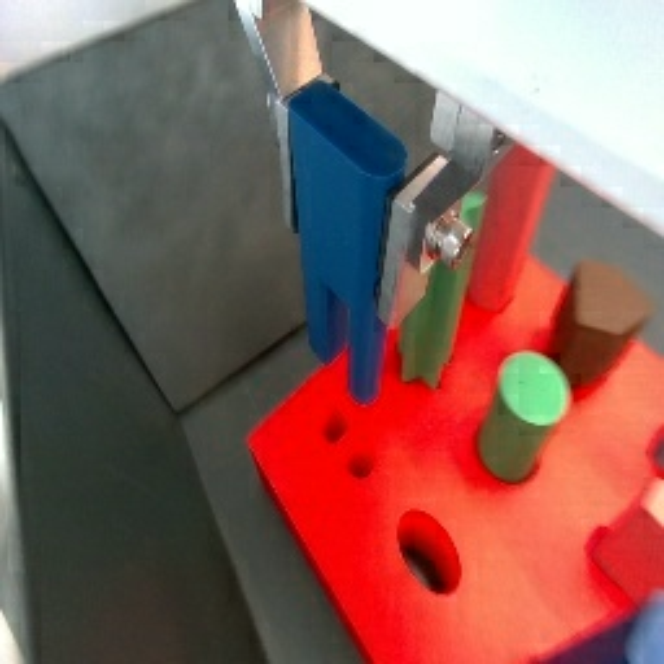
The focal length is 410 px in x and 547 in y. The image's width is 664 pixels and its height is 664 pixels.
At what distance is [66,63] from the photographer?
27.9cm

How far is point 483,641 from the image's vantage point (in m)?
0.194

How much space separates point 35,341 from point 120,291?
0.107 m

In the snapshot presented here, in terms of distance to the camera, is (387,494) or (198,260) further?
(198,260)

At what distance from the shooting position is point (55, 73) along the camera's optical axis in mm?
277

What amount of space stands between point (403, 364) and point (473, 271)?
0.076 m

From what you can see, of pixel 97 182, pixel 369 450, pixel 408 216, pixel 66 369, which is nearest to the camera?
pixel 408 216

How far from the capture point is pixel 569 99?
63 millimetres

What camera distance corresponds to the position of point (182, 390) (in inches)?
12.56

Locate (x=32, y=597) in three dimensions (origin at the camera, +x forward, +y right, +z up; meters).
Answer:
(0.127, -0.092, -0.062)

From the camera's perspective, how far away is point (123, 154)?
29.4 cm

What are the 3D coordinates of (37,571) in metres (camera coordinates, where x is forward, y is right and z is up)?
(0.132, -0.094, -0.058)

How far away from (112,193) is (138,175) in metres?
0.021

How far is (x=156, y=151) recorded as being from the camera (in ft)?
0.990

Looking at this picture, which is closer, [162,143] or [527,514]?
[527,514]

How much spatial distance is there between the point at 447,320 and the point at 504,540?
93 mm

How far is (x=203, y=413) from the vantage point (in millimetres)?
324

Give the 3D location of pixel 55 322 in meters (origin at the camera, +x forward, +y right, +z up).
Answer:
(0.225, -0.150, 0.005)

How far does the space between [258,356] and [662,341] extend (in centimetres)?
32.9

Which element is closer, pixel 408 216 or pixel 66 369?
pixel 408 216

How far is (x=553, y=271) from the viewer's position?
1.202 ft

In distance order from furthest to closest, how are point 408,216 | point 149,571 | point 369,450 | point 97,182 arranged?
point 97,182
point 369,450
point 149,571
point 408,216

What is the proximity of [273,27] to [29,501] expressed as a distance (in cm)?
14.8
